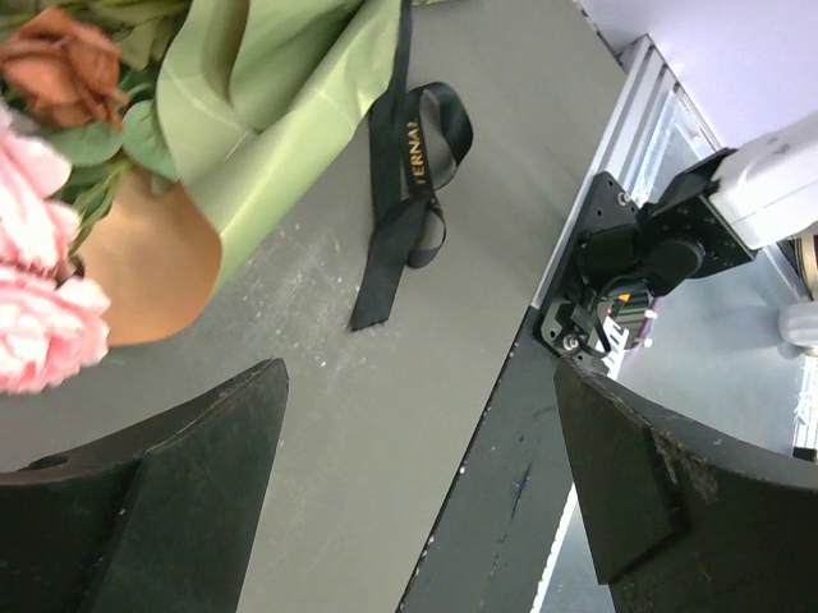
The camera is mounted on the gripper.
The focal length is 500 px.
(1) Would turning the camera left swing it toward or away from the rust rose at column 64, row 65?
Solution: toward
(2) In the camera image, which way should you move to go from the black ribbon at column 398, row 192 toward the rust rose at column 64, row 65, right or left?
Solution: left
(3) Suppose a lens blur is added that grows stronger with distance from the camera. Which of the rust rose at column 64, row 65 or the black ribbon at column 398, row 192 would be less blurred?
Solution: the rust rose
